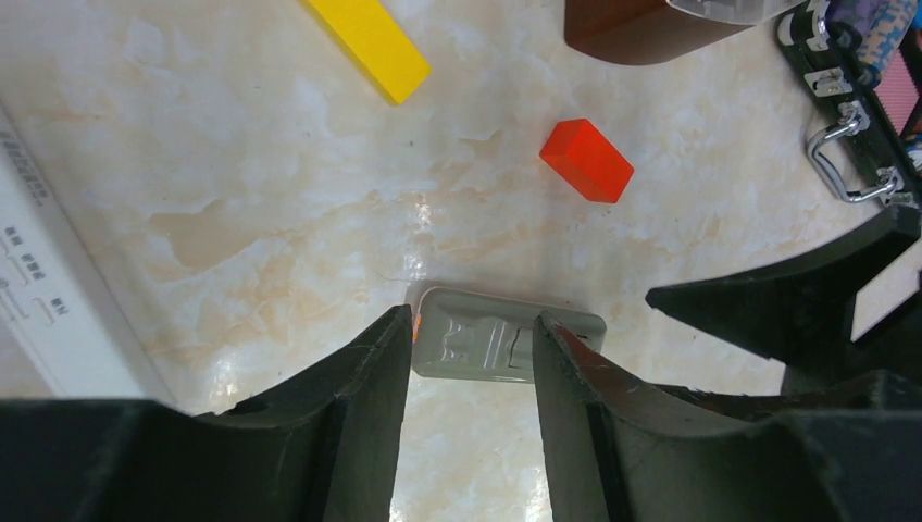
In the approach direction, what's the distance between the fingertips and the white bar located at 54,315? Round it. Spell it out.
one centimetre
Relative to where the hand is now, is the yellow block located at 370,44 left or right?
left
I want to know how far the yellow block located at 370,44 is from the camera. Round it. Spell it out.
twenty-one centimetres
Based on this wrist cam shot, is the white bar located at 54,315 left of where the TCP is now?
yes
